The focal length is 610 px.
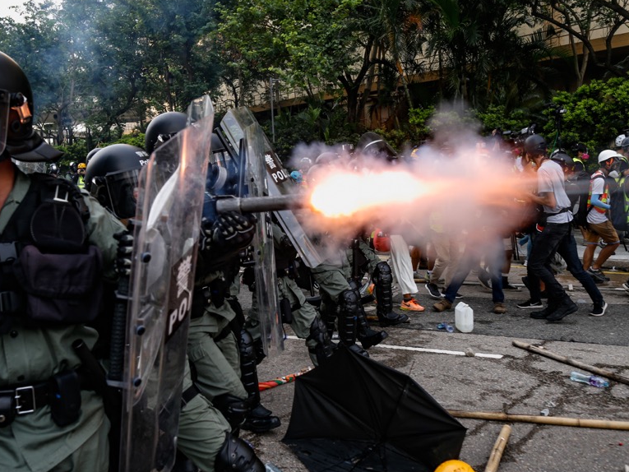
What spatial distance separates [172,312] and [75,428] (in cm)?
49

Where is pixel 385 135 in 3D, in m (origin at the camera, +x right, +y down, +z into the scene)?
(1.92, -2.75, 16.77)

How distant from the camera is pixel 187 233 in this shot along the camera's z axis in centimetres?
214

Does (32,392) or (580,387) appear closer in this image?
(32,392)

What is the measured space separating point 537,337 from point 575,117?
8.82 m

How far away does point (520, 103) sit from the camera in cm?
1635

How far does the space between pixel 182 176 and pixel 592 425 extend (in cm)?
310

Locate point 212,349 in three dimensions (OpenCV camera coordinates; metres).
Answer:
(-0.54, 0.60, 3.22)

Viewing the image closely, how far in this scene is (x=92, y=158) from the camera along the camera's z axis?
3841mm

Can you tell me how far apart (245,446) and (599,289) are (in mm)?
7036

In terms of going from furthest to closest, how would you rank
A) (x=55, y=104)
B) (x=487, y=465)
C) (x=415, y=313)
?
(x=55, y=104) → (x=415, y=313) → (x=487, y=465)

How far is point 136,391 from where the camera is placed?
6.22ft

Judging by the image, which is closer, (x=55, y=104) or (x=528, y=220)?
(x=528, y=220)

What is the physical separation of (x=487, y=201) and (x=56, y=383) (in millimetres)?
5476

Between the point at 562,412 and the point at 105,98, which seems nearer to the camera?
the point at 562,412

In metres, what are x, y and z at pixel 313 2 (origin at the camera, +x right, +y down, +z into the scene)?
(-0.03, -5.97, 15.60)

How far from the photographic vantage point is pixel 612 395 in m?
4.44

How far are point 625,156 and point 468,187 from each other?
14.7 ft

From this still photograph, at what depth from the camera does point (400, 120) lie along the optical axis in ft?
62.9

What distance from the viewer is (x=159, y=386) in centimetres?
207

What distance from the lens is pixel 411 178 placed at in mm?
5745

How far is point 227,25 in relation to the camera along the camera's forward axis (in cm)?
1719

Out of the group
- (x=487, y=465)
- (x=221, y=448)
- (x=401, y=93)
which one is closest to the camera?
(x=221, y=448)
